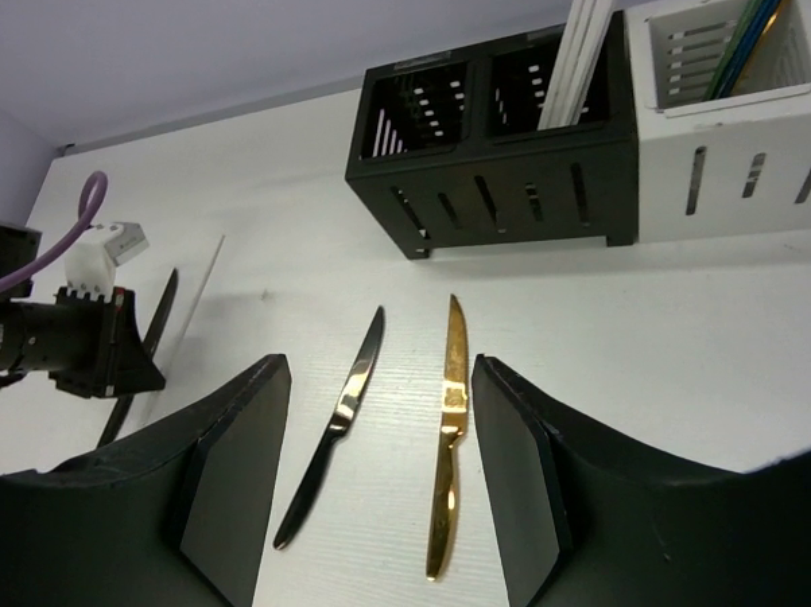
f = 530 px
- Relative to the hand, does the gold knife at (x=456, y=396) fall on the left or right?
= right
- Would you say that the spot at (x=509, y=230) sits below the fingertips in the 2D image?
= no
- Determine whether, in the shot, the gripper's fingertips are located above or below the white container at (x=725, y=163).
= below
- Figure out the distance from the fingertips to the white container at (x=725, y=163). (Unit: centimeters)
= 27.6
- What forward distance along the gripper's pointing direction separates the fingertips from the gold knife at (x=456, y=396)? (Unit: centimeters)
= 13.0
